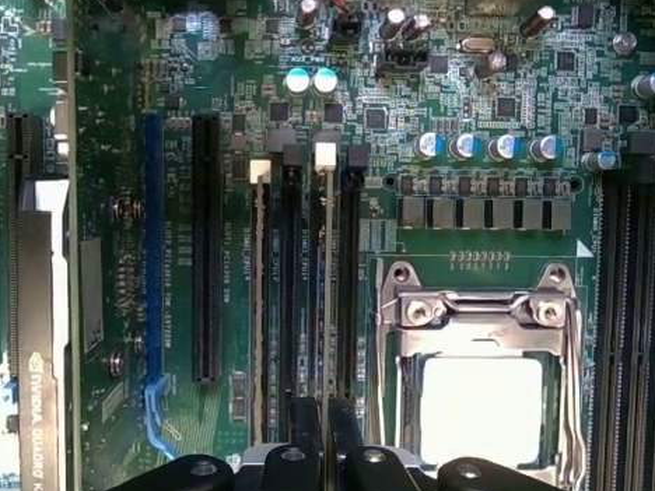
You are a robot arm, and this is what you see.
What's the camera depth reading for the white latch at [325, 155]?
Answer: Roughly 6.8 inches
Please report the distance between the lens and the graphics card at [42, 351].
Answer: Roughly 4.6 inches
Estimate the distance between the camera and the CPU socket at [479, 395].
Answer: Roughly 7.7 inches
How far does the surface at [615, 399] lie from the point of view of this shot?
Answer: Roughly 8.1 inches
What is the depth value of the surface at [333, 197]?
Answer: Roughly 7.4 inches
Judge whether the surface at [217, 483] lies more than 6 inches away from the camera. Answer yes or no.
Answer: No
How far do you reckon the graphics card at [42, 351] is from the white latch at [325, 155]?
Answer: Roughly 3.9 inches
